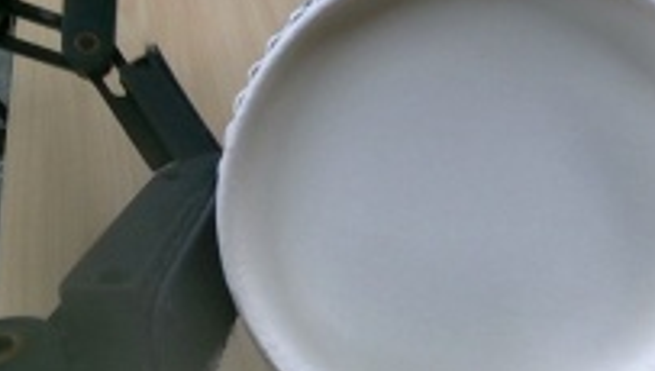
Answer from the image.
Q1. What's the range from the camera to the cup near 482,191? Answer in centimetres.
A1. approximately 7.9 cm

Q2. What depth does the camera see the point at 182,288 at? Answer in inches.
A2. approximately 3.0 in

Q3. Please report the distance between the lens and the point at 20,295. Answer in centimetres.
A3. approximately 28.4 cm

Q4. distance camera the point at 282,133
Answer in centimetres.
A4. approximately 8.0 cm

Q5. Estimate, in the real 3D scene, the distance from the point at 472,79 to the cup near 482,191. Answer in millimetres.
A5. approximately 13 mm

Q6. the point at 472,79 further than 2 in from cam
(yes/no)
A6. yes

